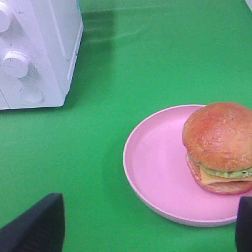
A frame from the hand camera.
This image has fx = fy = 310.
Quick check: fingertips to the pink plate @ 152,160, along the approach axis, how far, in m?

0.304m

